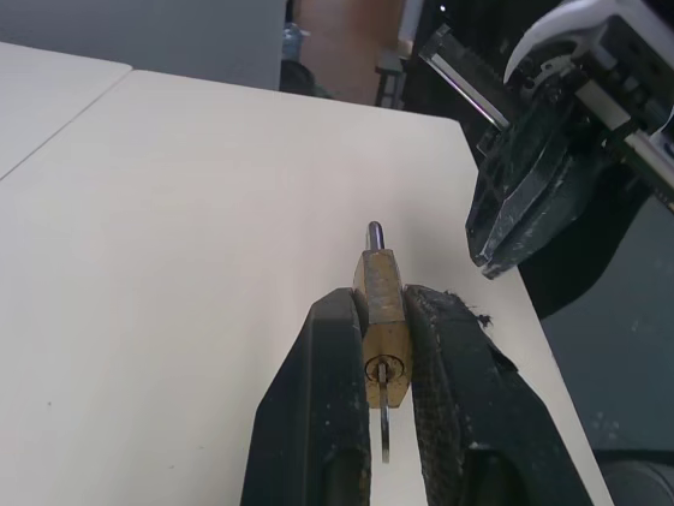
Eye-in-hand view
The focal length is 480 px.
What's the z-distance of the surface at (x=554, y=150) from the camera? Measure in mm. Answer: 151 millimetres
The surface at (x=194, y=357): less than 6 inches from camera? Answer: no
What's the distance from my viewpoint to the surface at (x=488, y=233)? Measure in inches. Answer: 5.6 inches
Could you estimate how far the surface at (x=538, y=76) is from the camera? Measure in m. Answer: 0.167 metres
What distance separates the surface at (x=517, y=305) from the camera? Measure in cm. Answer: 31.2 centimetres
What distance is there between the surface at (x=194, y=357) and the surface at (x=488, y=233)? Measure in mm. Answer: 164 millimetres
